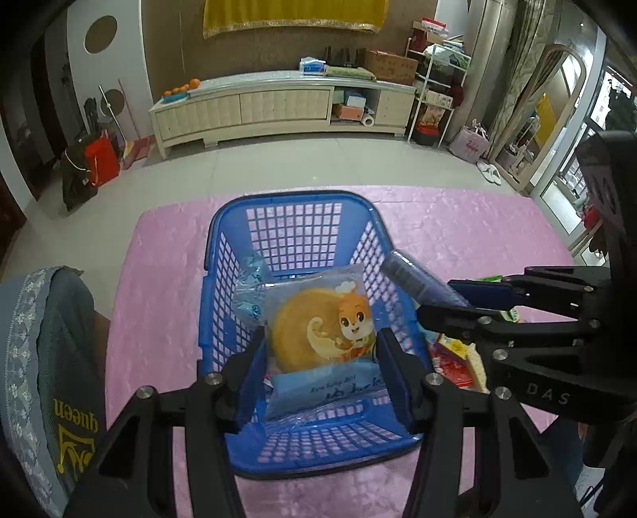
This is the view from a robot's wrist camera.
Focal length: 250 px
Query: In this picture, how far from the camera is the surface at (510, 169) in cm?
Result: 161.9 cm
Query: In this picture, how far from the camera is the surface at (313, 437) in cm?
Result: 19.4 cm
Query: In this picture, how far from the camera is the cake packet at (318, 338) in cm?
Result: 10.5 cm
Query: In this picture, how far from the camera is the blue basket at (294, 223) in cm?
Result: 28.2 cm
Query: In this picture, how far from the camera is the surface at (148, 158) in cm?
Result: 121.2 cm
Query: In this picture, how far from the camera is the surface at (169, 290) in cm?
Result: 31.0 cm
Query: Tell me the distance between the blue basket at (294, 223) and the surface at (127, 364). (in cm)
Result: 30.4 cm
Query: Depth check: which is nearer the camera, the surface at (127, 364) or the surface at (489, 354)?
Result: the surface at (489, 354)
